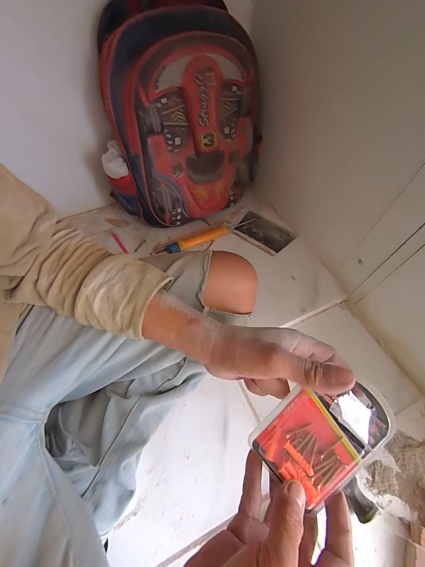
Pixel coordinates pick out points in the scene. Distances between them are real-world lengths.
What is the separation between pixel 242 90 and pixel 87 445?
24.86 inches

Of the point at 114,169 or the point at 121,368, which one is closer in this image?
the point at 121,368

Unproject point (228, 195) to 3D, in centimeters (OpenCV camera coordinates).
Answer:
(3.8, -21.5, 55.9)

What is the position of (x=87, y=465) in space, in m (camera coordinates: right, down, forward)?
(-0.164, 0.237, 0.298)

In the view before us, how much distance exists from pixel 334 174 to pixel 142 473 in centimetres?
73.0

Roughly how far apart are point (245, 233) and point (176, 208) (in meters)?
0.18

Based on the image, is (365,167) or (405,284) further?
(365,167)

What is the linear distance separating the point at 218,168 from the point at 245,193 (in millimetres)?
160

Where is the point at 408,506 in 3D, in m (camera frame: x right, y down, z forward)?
(0.275, 0.312, 0.320)

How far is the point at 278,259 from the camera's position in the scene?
0.53 m

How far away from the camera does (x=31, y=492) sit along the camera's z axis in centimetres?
22.1

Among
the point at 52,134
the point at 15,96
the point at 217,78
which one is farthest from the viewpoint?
the point at 52,134

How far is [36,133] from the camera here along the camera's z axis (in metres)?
0.49

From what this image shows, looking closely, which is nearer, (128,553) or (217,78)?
(128,553)

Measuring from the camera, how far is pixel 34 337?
0.27 metres

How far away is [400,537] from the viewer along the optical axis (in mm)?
304

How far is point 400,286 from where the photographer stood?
428 mm

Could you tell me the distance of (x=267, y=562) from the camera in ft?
0.49

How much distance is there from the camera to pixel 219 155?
47.5 cm

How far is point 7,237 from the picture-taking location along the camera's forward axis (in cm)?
22.3

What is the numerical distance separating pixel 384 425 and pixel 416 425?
0.27 meters

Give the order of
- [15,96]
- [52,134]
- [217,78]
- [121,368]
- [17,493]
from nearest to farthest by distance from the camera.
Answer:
[17,493] < [121,368] < [217,78] < [15,96] < [52,134]

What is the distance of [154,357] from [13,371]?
0.15m
